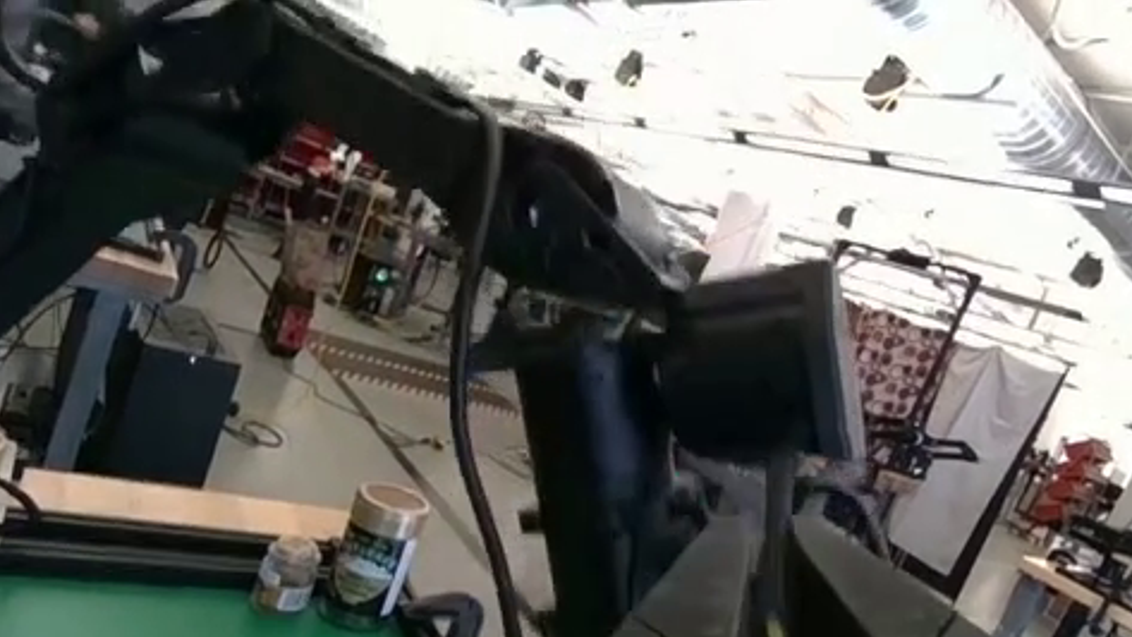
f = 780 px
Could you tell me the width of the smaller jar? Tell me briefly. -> Looks like 43 mm.
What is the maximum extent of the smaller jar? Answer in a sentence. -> It's about 60 mm long.
